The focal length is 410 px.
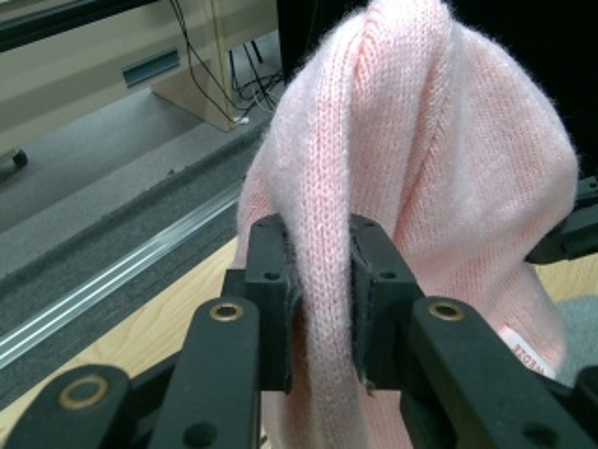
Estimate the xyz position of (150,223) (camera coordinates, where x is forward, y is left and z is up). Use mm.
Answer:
(1314, 493, 3)

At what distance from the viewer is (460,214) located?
137mm

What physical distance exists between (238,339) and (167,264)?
3.961 ft

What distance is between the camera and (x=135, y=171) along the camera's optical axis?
1.50 m

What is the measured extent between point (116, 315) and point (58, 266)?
280mm

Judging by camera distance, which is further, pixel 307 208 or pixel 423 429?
pixel 307 208

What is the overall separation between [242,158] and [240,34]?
46.5 centimetres

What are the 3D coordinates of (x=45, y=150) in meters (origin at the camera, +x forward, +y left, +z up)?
(1.592, 1.041, 0.304)

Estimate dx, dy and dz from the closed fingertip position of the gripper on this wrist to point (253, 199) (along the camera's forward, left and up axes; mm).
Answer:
(33, 19, 17)

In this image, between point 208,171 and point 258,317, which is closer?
point 258,317

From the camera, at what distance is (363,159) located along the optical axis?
0.345ft

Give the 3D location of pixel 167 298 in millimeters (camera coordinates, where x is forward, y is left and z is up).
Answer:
(428, 142, -80)

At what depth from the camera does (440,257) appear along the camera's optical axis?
0.15 m

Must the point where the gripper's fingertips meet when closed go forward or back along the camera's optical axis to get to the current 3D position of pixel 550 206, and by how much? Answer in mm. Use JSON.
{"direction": "forward", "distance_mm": 41}

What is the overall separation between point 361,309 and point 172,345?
1.151 ft

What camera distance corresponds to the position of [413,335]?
70mm

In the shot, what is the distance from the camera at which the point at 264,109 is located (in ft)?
5.94

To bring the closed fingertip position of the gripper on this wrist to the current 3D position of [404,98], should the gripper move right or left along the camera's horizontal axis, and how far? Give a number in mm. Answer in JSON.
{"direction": "right", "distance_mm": 23}

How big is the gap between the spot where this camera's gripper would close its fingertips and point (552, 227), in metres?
0.11

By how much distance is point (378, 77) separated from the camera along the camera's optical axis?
9.4cm

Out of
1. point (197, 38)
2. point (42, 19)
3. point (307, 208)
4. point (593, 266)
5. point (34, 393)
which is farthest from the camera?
point (197, 38)

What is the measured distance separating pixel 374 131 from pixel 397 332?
0.156 ft

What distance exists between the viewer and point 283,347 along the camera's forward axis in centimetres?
8.2

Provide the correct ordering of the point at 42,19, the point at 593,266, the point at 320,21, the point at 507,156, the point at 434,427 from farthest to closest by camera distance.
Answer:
the point at 320,21 → the point at 42,19 → the point at 593,266 → the point at 507,156 → the point at 434,427

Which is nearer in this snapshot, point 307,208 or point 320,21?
point 307,208

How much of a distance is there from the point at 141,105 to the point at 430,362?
2.00 metres

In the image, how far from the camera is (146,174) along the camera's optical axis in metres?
1.48
